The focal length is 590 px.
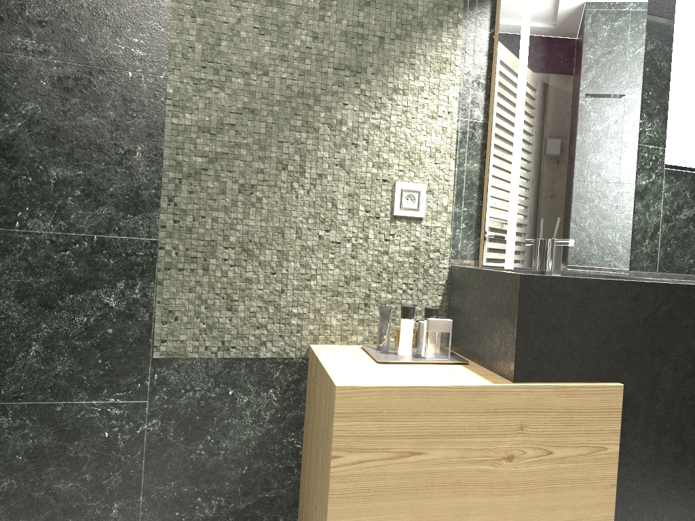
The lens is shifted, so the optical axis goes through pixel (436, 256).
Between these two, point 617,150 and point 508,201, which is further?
point 617,150

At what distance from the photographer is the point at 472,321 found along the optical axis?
2078 mm

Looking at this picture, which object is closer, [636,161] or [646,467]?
[646,467]

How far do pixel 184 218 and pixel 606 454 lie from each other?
158 cm

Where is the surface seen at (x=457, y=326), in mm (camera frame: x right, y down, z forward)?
(79, 263, 2213)

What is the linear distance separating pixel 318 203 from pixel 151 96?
2.14 ft

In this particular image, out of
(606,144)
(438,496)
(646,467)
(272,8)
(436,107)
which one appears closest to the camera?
(438,496)

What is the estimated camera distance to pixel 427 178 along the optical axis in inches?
90.2

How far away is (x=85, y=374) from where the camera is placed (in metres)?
1.95

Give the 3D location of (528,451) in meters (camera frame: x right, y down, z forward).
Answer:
(0.27, 0.57, 1.74)

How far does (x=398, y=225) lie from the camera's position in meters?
2.26

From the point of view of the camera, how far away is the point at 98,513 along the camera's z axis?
1.97 metres

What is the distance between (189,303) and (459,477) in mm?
1085

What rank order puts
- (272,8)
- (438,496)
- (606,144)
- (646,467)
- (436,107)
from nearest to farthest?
1. (438,496)
2. (646,467)
3. (272,8)
4. (436,107)
5. (606,144)

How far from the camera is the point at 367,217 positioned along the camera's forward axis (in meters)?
2.22

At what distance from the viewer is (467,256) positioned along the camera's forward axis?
2.36 m

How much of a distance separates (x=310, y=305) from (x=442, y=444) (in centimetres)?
78

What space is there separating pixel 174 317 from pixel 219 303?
15 cm

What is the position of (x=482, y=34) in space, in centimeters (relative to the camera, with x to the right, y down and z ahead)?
(18, -88, 235)

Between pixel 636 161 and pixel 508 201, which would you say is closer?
pixel 508 201

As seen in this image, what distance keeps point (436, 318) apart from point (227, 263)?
757 mm

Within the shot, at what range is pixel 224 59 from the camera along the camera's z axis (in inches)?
80.7

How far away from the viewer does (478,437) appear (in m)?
1.69
